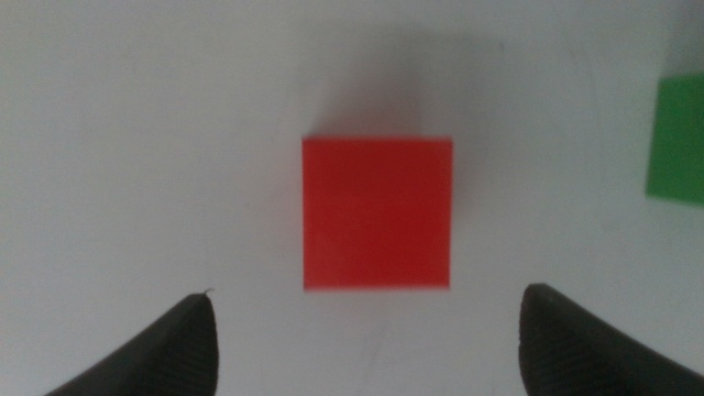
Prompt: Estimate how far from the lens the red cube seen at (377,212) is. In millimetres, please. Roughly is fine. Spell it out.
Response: One hundred sixty-two millimetres.

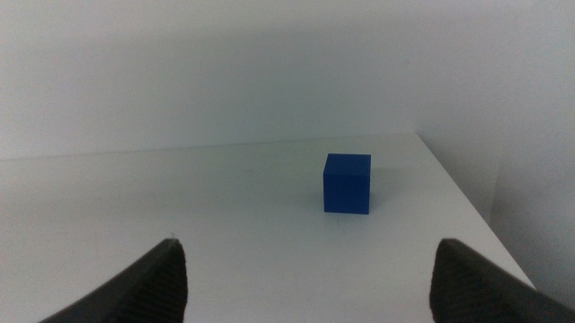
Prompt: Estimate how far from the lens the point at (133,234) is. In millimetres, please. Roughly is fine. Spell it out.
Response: Four hundred fifty-four millimetres.

